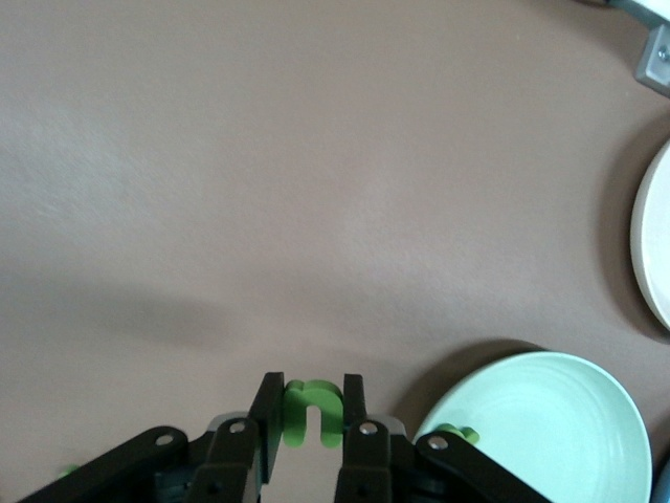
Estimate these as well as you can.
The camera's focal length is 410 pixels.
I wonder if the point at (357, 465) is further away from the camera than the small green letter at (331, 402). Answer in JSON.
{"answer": false}

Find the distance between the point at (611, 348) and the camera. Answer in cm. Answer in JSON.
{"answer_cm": 32.2}

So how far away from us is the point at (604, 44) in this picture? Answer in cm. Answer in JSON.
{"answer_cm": 30.8}

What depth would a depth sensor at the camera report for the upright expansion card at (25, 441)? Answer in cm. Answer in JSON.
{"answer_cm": null}

